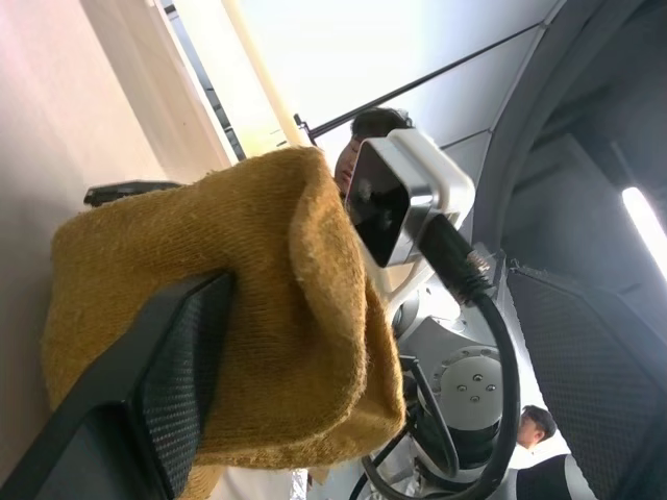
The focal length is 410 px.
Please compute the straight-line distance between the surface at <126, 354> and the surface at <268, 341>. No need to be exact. About 4 cm.
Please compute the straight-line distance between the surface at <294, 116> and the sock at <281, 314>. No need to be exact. About 26 cm.
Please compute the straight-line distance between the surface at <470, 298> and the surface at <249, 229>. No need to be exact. About 8 cm.
